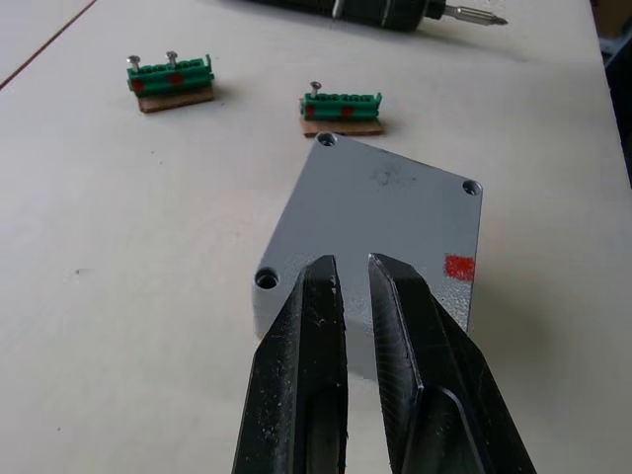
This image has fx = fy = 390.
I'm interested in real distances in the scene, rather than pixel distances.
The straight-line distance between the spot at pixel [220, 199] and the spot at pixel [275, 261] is 8.8cm.
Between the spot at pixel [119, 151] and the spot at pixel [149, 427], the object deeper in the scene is the spot at pixel [119, 151].
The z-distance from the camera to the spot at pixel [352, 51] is 28.5cm.
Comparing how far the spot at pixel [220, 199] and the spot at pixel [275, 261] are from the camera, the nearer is the spot at pixel [275, 261].
